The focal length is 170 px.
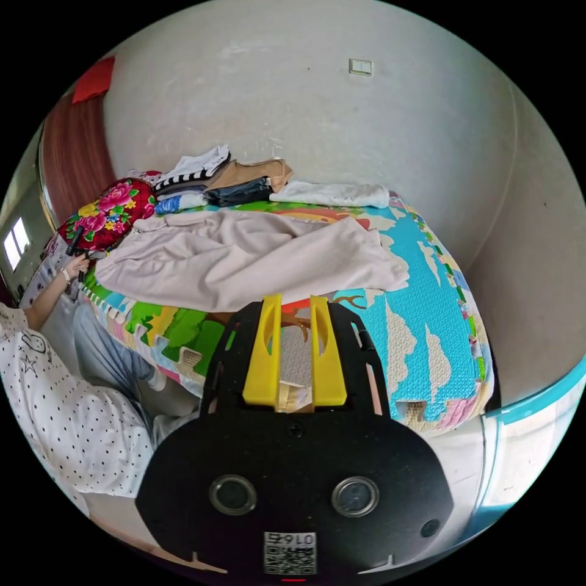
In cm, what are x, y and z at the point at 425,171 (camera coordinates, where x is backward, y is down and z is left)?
(-85.8, -94.9, -99.6)

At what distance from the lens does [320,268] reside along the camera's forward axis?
44.1cm

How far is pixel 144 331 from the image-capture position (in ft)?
1.180

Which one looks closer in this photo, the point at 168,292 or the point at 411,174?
the point at 168,292

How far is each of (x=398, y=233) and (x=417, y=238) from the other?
81mm

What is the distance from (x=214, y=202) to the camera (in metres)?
0.971

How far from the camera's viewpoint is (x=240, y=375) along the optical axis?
0.066 meters

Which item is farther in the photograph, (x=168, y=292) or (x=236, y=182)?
(x=236, y=182)

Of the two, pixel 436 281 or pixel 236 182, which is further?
pixel 236 182

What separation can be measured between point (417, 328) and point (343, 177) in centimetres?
125.0

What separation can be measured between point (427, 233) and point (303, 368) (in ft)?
2.467

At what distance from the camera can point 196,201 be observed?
967mm

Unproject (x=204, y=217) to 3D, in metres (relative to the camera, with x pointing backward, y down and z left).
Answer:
(-0.777, -0.422, 0.471)

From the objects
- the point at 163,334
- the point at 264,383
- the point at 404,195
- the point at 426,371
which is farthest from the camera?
the point at 404,195

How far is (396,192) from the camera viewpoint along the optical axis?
1.058 metres

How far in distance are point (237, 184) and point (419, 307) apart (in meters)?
1.030

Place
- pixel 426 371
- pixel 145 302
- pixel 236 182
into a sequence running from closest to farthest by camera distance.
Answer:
pixel 426 371
pixel 145 302
pixel 236 182

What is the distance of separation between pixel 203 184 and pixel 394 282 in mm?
1228

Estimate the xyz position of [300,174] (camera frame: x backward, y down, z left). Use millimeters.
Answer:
(-1141, -950, -49)

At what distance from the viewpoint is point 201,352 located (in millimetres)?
320

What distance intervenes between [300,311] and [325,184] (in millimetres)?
1144

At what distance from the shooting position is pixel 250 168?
3.209ft

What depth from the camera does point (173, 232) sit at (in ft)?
2.305
